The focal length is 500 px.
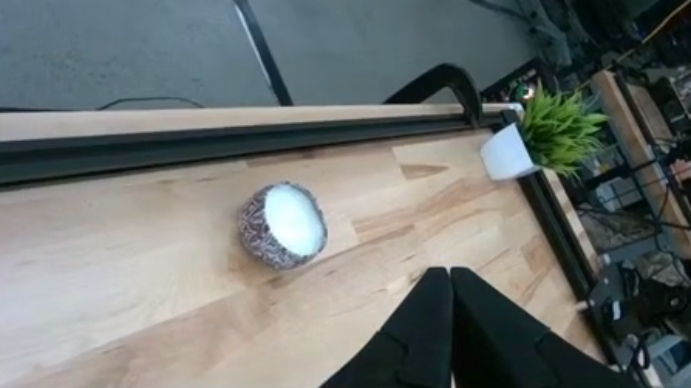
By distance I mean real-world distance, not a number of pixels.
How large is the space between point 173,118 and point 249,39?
5.068 feet

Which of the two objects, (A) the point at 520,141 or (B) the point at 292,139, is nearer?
(B) the point at 292,139

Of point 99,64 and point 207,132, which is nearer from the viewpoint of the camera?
point 207,132

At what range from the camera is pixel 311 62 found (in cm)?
200.9

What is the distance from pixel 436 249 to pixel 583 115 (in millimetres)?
295

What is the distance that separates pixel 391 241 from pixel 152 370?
10.13 inches

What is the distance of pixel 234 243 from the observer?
1.210ft

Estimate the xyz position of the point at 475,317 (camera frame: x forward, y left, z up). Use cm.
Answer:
(7.8, -2.1, -2.0)

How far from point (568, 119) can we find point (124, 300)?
1.838ft

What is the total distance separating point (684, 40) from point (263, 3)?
122.34 inches

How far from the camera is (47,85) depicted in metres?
1.265

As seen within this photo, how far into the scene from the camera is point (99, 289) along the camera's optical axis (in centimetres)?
29.5

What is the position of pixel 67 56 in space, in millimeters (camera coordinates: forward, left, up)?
(1334, 684, 341)

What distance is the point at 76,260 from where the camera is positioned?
11.59 inches

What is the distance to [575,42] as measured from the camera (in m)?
4.210

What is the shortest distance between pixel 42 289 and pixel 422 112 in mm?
452

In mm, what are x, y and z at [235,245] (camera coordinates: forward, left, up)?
(369, 77, -37)

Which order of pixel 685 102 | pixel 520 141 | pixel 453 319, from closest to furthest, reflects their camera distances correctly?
pixel 453 319
pixel 520 141
pixel 685 102

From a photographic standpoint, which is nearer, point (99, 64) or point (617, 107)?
point (99, 64)

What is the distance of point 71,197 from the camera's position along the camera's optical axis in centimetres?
30.9

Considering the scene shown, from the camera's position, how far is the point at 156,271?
12.70 inches

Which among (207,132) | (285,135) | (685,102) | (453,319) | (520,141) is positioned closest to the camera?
(453,319)

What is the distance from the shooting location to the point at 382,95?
7.472 feet
